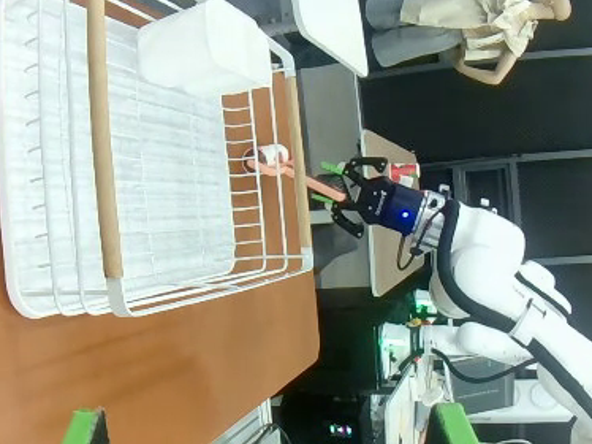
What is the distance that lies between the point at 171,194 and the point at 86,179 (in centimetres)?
15.9

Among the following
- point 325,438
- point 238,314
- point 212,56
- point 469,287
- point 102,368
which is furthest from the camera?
point 325,438

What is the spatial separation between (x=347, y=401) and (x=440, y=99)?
7.773 feet

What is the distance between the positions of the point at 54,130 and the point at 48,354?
0.699 ft

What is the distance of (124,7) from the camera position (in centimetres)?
62.1

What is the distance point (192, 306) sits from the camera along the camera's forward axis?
2.392ft

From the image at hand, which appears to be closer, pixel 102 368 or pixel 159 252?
pixel 102 368

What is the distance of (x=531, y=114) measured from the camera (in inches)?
141.95

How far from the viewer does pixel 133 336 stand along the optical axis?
0.606 m

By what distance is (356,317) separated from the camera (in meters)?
2.060

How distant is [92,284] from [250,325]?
15.01 inches

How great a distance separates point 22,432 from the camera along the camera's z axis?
0.433 meters

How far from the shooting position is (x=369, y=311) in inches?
81.12

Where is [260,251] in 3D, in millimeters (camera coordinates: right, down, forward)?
(-59, 48, 949)

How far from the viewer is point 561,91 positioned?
11.556 ft

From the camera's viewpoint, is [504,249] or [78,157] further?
[504,249]

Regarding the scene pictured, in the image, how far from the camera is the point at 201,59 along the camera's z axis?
2.048 ft

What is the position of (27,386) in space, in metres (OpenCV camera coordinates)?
(-0.233, 0.141, 0.448)

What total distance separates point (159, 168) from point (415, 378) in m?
1.927

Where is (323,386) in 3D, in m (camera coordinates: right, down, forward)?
(0.111, 0.628, 2.148)

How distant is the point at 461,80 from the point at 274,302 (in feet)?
10.431

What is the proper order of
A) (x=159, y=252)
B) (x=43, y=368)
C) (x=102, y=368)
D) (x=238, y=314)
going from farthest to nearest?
(x=238, y=314) > (x=159, y=252) > (x=102, y=368) > (x=43, y=368)

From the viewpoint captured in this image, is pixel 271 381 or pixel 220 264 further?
pixel 271 381
